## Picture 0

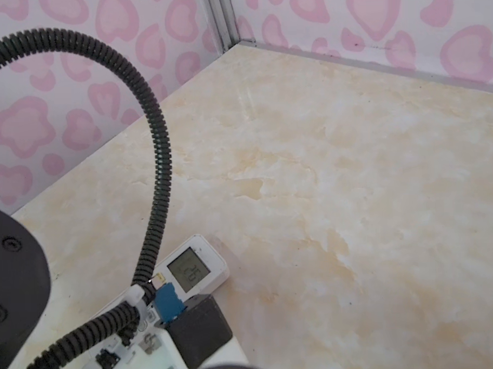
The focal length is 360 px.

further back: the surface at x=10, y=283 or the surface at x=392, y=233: The surface at x=392, y=233
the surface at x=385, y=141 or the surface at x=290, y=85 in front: The surface at x=385, y=141
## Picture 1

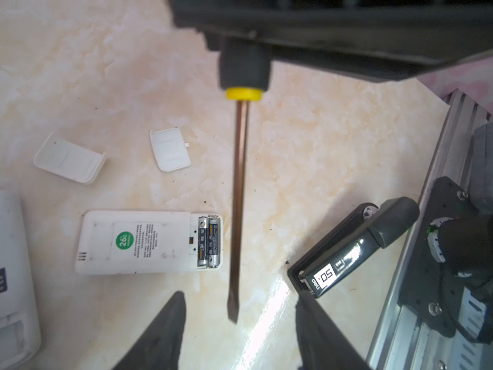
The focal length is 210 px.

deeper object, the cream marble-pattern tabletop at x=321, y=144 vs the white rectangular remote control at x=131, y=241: The cream marble-pattern tabletop
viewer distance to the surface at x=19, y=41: 9 in
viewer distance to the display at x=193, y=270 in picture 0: 12 in
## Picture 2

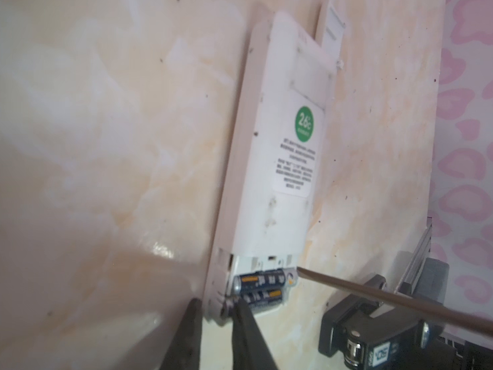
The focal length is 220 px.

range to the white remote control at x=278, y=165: 4 in
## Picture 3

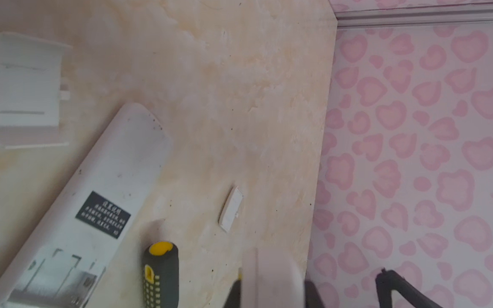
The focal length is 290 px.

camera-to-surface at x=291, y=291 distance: 3 in
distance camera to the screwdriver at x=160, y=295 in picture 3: 10 in
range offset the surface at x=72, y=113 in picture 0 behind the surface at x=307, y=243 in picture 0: 10 in
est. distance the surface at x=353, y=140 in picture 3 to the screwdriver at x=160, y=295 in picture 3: 24 in
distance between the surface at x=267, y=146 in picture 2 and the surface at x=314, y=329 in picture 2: 6 in
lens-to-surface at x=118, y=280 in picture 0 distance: 14 in
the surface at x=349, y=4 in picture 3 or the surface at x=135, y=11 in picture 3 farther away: The surface at x=349, y=4 in picture 3
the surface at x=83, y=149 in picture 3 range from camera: 8 in
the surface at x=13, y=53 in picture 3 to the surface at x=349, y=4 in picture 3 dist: 28 in
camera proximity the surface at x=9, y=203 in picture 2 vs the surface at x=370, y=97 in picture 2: The surface at x=9, y=203 in picture 2
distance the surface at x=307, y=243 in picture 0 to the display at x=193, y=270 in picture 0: 4 in
